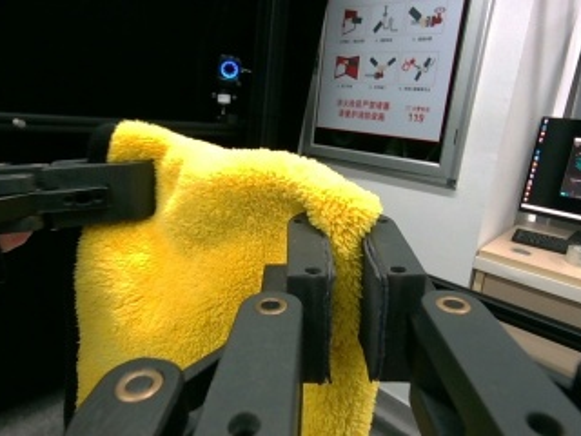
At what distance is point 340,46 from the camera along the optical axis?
1.41 m

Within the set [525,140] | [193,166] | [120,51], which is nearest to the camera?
[193,166]

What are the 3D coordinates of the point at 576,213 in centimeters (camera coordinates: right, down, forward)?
(100.6, -1.6, 134.8)

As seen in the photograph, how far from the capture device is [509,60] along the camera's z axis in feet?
3.52

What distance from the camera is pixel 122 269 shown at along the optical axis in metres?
0.17

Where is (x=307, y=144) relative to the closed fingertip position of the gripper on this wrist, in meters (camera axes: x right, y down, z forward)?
(0.057, -0.298, 1.454)

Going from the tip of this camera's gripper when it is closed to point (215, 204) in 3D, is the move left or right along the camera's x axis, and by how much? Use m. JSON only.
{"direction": "left", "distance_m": 0.040}

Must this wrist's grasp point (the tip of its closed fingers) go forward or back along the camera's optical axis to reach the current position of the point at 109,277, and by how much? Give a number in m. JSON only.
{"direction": "forward", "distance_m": 0.058}

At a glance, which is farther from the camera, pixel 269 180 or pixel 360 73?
pixel 360 73

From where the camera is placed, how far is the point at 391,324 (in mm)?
80

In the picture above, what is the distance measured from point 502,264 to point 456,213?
0.20 metres

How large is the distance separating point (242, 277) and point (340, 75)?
1.41m

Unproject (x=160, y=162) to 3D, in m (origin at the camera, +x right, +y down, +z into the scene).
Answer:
(-0.057, -0.025, 0.176)

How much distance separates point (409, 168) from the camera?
1294mm

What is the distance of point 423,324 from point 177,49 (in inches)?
50.33

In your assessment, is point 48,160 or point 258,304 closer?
point 258,304

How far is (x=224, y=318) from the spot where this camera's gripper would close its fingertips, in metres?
0.06

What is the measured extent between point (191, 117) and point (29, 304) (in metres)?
0.78

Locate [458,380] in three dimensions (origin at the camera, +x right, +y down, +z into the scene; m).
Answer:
(0.024, 0.023, 0.055)

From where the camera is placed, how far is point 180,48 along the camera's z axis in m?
1.19

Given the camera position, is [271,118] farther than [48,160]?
Yes

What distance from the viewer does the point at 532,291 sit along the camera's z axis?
3.651ft

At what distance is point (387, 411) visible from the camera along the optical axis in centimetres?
148.8

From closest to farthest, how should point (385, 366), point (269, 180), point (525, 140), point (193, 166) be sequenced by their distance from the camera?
point (385, 366)
point (269, 180)
point (193, 166)
point (525, 140)

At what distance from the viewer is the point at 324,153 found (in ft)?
4.96

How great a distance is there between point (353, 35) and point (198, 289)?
1.41m

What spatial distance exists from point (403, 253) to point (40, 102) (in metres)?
1.13
